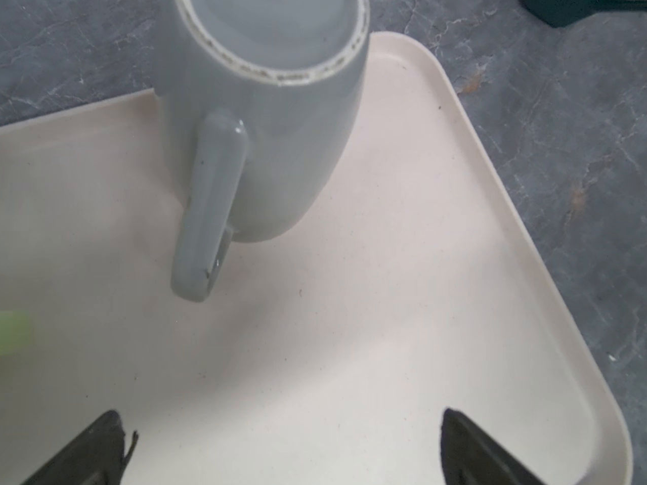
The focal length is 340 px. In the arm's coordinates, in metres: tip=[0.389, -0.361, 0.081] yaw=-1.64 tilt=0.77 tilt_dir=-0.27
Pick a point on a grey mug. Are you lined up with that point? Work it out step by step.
Grey mug: at (264, 144)
Going straight down, the gripper lands at: (256, 386)
Gap right in the picture ~ -0.009 m (measured parallel to the ground, though from here the point appears right of the landing spot)
Gap up in the picture ~ 0.071 m
Picture right, in the arm's axes = (cos(yaw), sin(yaw)) = (cos(-1.64), sin(-1.64)) = (-0.069, -0.998)
Picture up, in the arm's axes = (-sin(yaw), cos(yaw)) = (0.998, -0.069)
Move = gap right * picture right + gap up * picture up = -0.009 * (-0.069, -0.998) + 0.071 * (0.998, -0.069) = (0.071, 0.004) m
Target = tip + move = (0.389, -0.361) + (0.071, 0.004) = (0.460, -0.357) m
Length of the move = sqrt(0.071**2 + 0.004**2) = 0.071 m
Lined up (within 0.02 m)? 0.071 >= 0.02, so no
